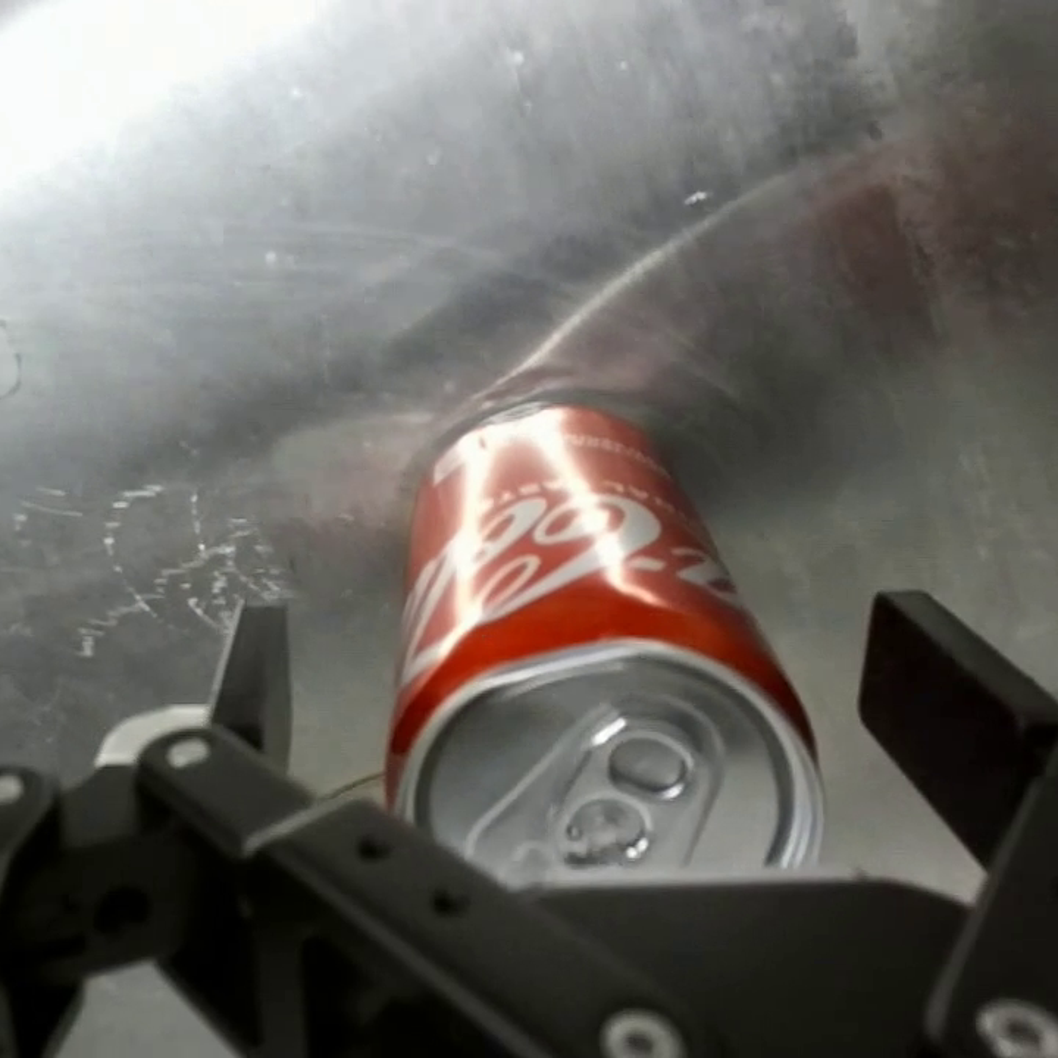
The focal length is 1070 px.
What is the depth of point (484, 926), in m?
0.080
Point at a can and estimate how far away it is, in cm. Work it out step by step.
Position in the image: (570, 545)
Edge pixels: (404, 648), (761, 629)
Size in the image = √((761 − 404)² + (648 − 629)²) = 358 px
Actual size ≈ 4.8 cm
Depth = focal length × actual size / size in the image = 1070 × 4.8 / 358 = 14.3 cm
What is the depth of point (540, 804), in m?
0.138
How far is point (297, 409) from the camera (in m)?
0.228
